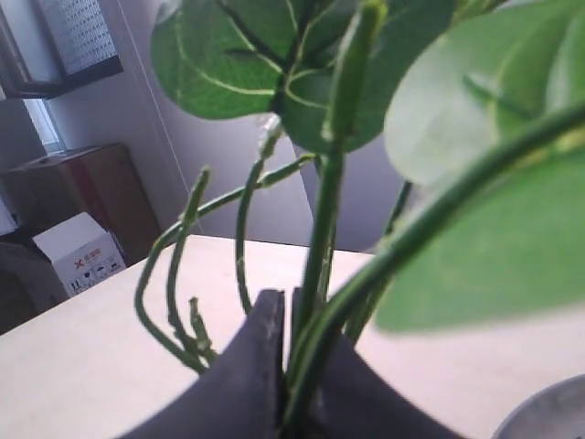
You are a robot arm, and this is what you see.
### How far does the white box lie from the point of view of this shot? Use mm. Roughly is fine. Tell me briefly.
That's 1786 mm.

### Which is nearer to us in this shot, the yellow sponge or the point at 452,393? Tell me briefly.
I can't answer that: there isn't a yellow sponge in the photo.

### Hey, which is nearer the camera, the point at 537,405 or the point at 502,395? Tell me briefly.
The point at 537,405 is nearer the lens.

